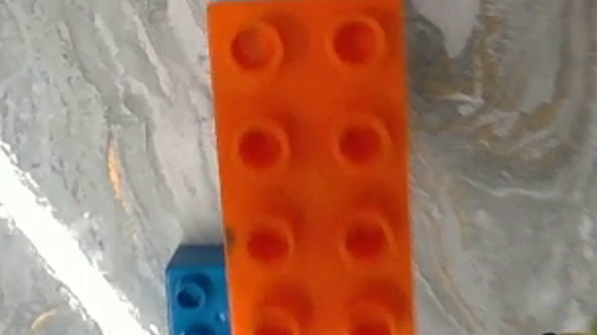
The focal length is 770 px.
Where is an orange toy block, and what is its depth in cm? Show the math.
Location: (308, 180)
Endpoints: (221, 184), (408, 174)
Size in pixels = √((408 − 221)² + (184 − 174)²) = 187 px
True size ≈ 3.1 cm
Depth = focal length × true size ÷ size in pixels = 770 × 3.1 ÷ 187 = 12.8 cm
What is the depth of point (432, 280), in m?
0.24
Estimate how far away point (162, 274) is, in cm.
24.2
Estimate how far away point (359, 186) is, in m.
0.13
